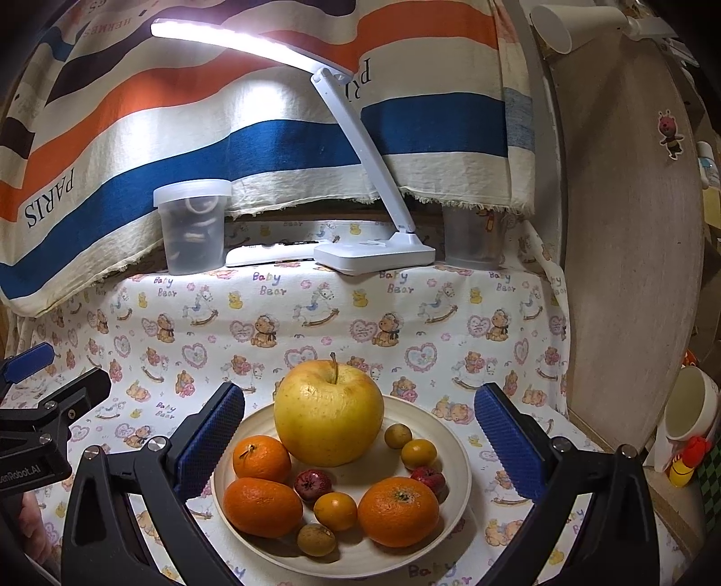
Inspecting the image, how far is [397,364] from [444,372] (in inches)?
2.14

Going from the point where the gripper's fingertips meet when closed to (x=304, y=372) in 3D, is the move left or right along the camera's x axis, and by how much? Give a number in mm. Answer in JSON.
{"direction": "left", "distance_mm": 45}

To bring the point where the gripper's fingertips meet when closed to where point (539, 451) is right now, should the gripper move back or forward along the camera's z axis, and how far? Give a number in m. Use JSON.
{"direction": "back", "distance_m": 0.072}

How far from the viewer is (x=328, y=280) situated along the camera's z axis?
0.917ft

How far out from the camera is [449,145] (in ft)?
0.736

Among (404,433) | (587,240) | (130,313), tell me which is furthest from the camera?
(130,313)

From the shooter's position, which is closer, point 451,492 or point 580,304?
point 451,492

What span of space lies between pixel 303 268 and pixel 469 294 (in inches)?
7.38

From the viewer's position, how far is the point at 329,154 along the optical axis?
13.36 inches

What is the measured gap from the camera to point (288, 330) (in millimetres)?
286

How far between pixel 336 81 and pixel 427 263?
0.231 metres

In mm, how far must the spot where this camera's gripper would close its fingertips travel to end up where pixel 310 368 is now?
94

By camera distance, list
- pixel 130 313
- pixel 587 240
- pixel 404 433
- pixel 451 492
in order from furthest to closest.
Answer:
pixel 130 313, pixel 587 240, pixel 404 433, pixel 451 492

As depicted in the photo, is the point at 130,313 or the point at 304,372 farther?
the point at 130,313

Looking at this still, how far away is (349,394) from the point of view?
0.622 ft

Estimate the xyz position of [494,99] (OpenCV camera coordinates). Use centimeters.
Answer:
(13.0, -20.0, 19.1)

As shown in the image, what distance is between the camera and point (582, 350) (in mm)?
251

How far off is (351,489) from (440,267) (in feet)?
0.804

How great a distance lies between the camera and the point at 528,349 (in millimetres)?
300

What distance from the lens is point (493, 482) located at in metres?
0.185

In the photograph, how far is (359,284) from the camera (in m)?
0.283

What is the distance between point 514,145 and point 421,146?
93 mm

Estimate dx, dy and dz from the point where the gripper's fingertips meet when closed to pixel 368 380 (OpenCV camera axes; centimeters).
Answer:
(0.5, 2.4, 8.6)

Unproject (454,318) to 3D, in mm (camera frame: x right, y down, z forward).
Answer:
(105, 15, 298)

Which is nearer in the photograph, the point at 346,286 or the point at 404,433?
the point at 404,433

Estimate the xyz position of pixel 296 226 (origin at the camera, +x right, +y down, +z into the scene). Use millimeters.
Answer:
(-91, -111, 376)

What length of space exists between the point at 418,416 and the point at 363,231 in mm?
257
